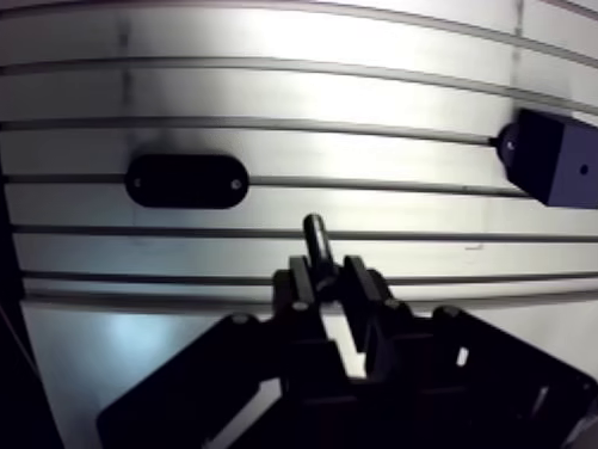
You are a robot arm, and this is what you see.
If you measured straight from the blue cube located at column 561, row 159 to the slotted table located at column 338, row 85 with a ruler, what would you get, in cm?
Approximately 20.3 cm.
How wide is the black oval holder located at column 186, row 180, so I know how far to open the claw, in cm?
Approximately 4.5 cm.
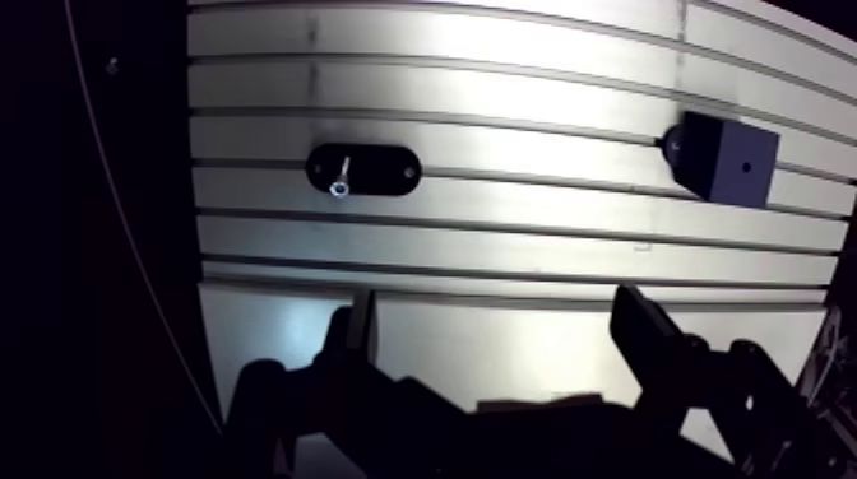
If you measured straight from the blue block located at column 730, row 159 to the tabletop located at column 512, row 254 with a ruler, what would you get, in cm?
Approximately 23.1 cm.
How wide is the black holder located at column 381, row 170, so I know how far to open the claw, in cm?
Approximately 4.6 cm.
